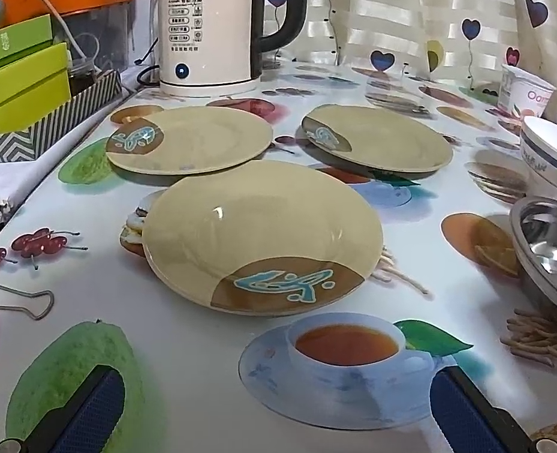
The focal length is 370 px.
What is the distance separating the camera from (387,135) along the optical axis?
366 mm

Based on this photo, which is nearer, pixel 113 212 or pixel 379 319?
pixel 379 319

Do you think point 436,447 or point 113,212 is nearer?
point 436,447

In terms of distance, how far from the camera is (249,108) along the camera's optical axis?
421 mm

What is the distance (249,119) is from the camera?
353mm

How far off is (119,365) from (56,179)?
21.3 cm

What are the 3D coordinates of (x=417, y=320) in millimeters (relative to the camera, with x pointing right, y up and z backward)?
(77, -51, -190)

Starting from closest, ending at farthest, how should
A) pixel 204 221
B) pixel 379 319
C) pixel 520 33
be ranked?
pixel 379 319 → pixel 204 221 → pixel 520 33

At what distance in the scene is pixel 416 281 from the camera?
21.4 cm

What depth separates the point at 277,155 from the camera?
1.082 feet

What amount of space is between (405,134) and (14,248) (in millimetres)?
376

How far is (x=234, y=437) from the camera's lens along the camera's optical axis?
0.443 ft

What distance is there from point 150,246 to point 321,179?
0.439 ft

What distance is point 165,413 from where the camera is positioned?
0.464 ft

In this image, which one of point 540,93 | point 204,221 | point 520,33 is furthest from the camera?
point 520,33

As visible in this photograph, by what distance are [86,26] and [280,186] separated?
46.0 centimetres

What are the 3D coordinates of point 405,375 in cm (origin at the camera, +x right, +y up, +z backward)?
(6.3, -7.1, -16.2)

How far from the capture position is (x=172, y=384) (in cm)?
15.3

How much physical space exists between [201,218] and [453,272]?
0.559ft

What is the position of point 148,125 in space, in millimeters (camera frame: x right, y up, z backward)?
(-128, 103, -345)

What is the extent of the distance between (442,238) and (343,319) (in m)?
0.11

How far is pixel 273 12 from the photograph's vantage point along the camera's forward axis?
57.2 cm

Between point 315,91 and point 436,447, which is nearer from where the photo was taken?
point 436,447
